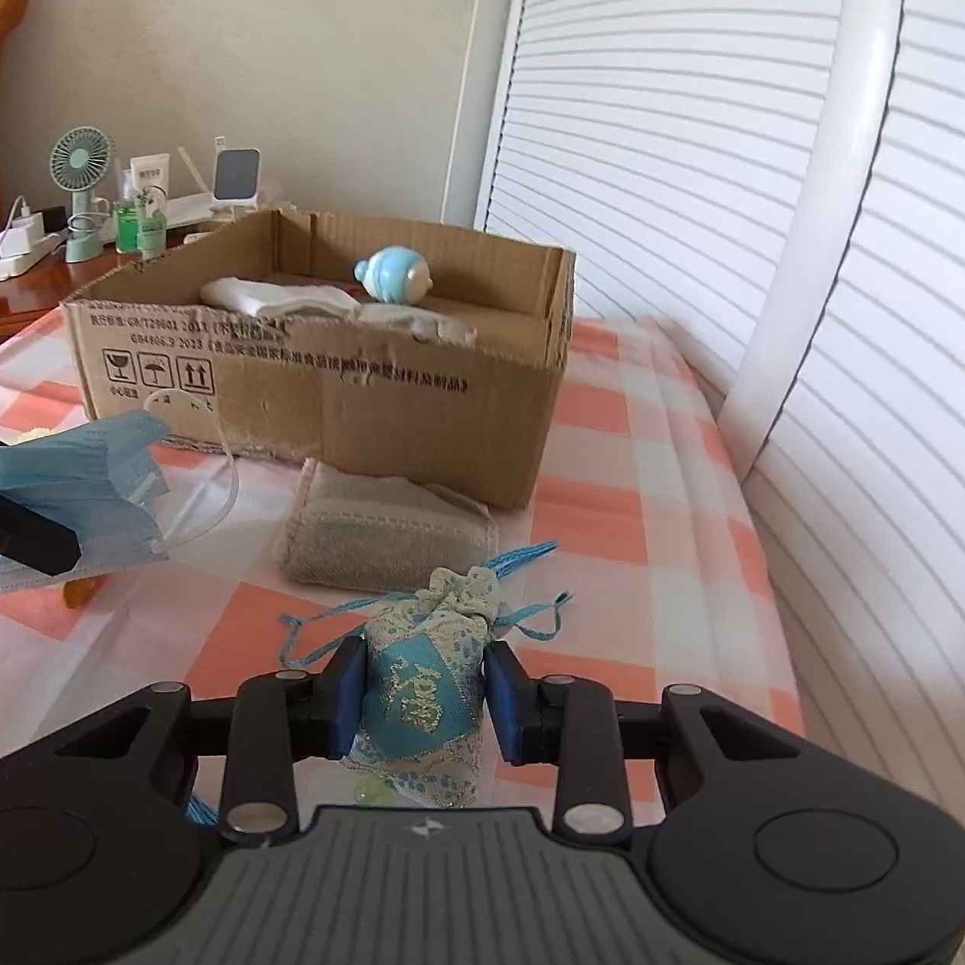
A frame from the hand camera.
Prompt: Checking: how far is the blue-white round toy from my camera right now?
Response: 37.1 centimeters

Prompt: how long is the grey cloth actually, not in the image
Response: 8.4 centimeters

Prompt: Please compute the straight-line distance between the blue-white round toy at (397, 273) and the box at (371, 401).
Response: 18.4 centimeters

